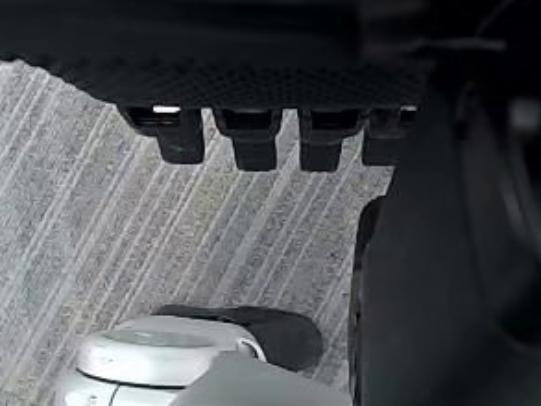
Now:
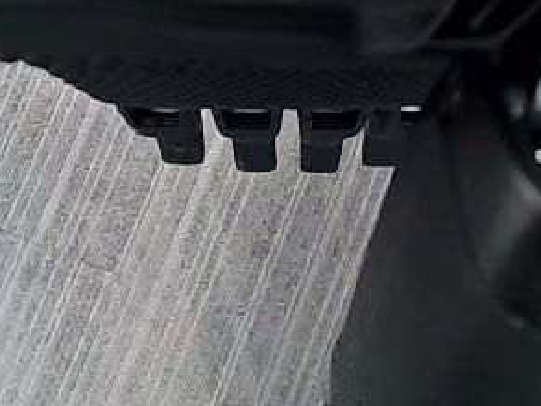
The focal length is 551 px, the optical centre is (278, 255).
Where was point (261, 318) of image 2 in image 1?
[86, 178]
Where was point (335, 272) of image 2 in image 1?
hidden
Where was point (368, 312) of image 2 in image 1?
on the gripper
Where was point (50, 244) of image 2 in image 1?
out of view
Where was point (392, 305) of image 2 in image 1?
on the gripper
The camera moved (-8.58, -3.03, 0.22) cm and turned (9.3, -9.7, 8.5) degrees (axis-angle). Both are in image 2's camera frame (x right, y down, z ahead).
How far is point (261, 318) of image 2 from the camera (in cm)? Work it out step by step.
Same point in image 1: (86, 178)
Lens distortion: small
With the camera's turn undone = (86, 178) rotated by (-9.3, 9.7, -8.5) degrees = (184, 290)
Disparity in x = 184 - 261 = -77 px
Pixels from centre = 184 - 278 = -94 px
Depth = (focal length * move right - pixels from centre * move ahead) / disparity = (551 * (-8.58) - (-94) * 0.22) / (-77) = (-4727.58 - (-20.68)) / (-77) = -4706.9 / (-77) = 61.1 cm
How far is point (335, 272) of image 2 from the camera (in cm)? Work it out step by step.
Same point in image 1: hidden, so can't triangulate
Depth ~ 61.7 cm
